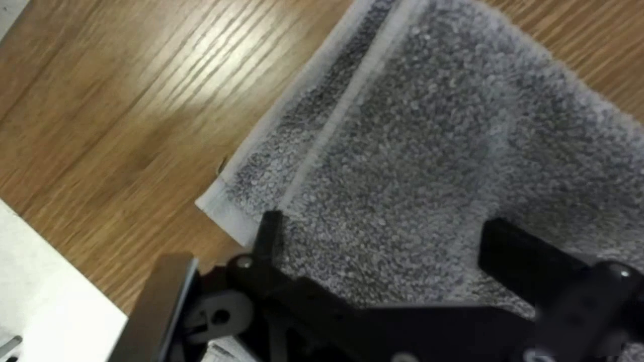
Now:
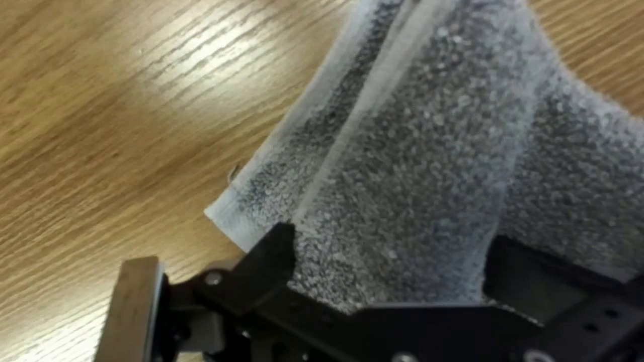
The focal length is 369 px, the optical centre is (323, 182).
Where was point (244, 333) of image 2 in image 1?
on the gripper
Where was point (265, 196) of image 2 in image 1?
moved
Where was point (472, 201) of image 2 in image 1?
moved
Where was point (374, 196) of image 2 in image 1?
moved
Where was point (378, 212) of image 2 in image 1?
moved
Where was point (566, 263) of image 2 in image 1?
on the gripper
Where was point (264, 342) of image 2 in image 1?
on the gripper
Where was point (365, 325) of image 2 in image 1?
on the gripper
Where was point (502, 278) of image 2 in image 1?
on the gripper
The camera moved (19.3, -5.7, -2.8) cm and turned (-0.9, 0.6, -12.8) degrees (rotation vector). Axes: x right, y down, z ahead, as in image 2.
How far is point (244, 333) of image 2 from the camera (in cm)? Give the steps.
In image 1: it moves with the camera, so can't triangulate
Depth ≈ 10.6 cm
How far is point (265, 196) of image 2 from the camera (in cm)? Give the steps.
In image 1: it moved, so can't triangulate
Depth ≈ 16.3 cm
